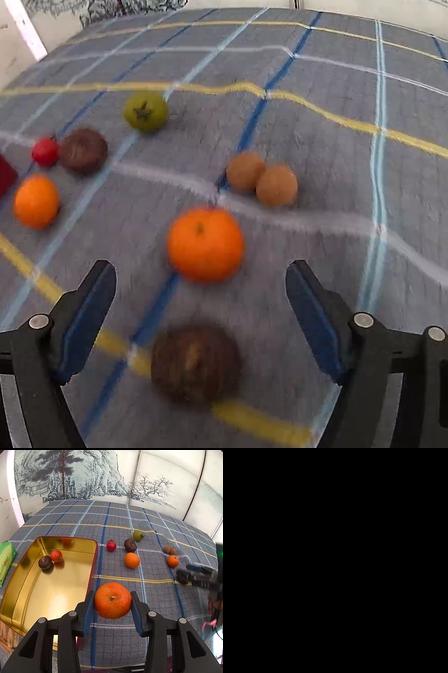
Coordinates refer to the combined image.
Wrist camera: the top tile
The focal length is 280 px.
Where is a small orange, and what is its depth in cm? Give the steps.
Location: (206, 244)
Edges: (167, 244), (245, 244)
Span in the image = 245 - 167 = 78 px
Actual span ≈ 3.9 cm
Depth = focal length * actual span / span in the image = 280 * 3.9 / 78 = 14.0 cm
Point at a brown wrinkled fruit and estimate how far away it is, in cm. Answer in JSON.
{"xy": [195, 363], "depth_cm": 9.7}
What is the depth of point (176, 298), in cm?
14.2
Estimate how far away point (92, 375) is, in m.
0.118
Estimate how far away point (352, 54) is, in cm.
27.0
